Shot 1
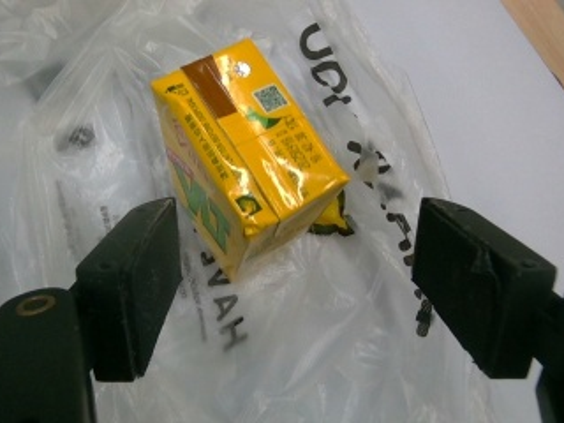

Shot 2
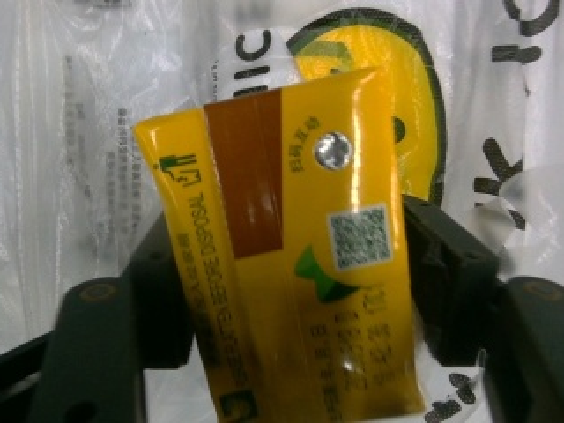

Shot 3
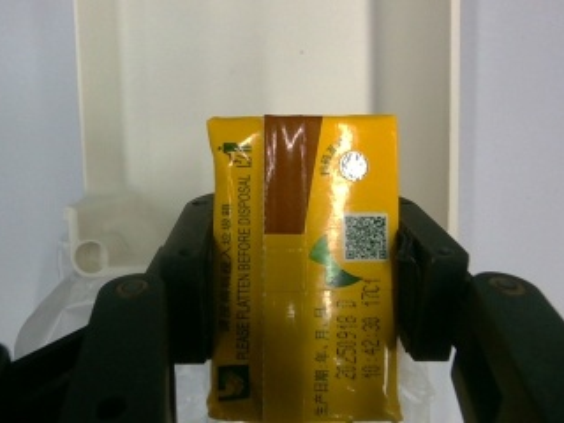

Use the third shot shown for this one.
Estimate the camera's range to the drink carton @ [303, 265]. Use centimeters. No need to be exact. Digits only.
8

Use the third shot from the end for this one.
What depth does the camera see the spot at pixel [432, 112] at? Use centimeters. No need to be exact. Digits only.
28

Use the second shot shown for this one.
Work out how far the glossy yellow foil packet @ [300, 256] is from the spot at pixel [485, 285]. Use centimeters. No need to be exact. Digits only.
4

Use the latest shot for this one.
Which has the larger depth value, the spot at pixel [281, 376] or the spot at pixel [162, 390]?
spot at pixel [281, 376]

